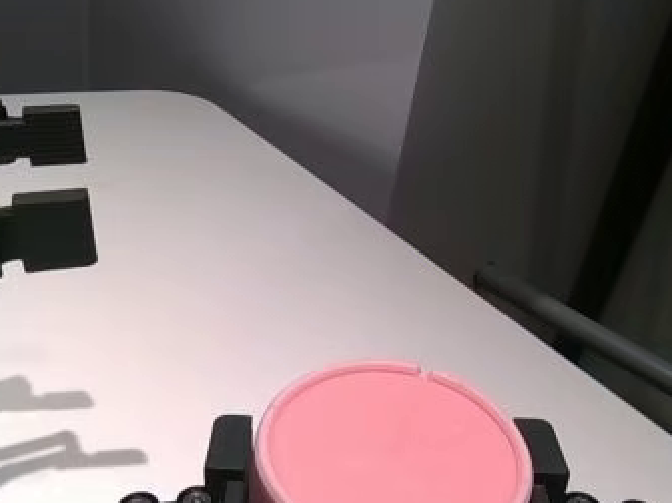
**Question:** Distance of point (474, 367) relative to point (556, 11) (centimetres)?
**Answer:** about 37.9 cm

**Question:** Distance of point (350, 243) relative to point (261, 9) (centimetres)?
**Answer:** about 27.8 cm

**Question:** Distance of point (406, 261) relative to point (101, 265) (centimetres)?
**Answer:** about 18.9 cm

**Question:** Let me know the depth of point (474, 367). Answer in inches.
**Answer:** about 16.4 in

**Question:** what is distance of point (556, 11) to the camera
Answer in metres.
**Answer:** about 0.674 m

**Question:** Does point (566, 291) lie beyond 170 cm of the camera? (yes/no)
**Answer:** no

